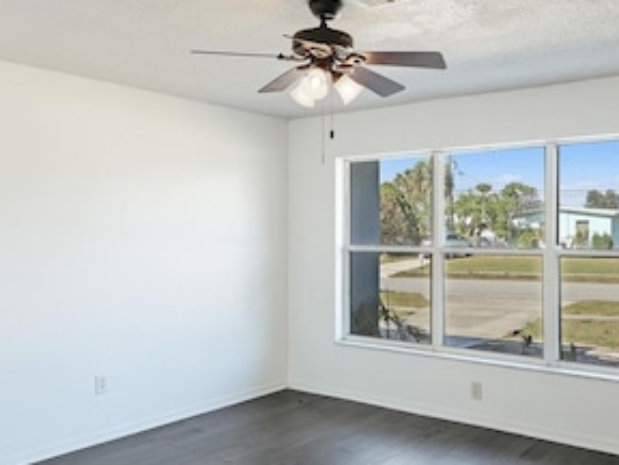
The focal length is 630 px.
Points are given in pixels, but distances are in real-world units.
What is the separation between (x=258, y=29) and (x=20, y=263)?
2.15 m

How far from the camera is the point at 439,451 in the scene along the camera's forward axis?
4.03 metres

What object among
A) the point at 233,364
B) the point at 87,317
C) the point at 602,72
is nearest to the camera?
the point at 602,72

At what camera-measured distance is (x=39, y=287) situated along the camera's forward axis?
4.28 m

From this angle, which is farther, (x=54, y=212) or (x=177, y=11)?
(x=54, y=212)

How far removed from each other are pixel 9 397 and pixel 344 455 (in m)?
2.07

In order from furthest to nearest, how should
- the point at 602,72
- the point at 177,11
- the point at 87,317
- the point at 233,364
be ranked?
the point at 233,364, the point at 87,317, the point at 602,72, the point at 177,11

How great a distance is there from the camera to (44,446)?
4260mm

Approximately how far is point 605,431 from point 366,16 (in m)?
2.99

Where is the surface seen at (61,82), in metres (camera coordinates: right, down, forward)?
(-1.55, -0.95, 4.35)

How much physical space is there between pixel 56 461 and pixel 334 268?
8.12ft

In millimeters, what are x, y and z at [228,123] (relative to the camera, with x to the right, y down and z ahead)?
(-622, -881, 5323)

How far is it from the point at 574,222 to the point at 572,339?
0.81 meters

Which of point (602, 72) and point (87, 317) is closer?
point (602, 72)

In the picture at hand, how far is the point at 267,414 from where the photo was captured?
16.4ft

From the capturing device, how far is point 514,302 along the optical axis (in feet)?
14.8

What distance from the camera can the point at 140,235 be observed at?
4.79 m

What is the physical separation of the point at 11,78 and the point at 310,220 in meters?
2.50

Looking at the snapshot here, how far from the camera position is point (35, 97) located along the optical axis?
13.9ft

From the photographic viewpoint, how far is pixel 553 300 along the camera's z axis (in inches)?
167

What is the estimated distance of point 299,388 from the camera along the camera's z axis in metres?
5.73

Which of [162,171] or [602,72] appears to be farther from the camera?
[162,171]

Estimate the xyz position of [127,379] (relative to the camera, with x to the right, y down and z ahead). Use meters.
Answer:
(-1.25, 1.05, 4.69)
